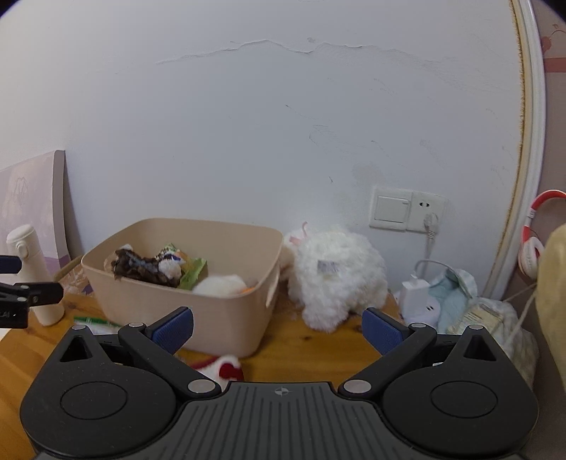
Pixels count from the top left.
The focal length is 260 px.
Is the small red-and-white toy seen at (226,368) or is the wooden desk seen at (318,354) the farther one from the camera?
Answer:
the wooden desk
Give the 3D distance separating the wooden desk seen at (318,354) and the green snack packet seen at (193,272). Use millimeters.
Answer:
255 millimeters
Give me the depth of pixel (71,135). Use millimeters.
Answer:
482 millimeters
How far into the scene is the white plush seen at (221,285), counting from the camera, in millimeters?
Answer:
386 millimeters
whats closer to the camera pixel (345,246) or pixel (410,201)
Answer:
pixel (345,246)
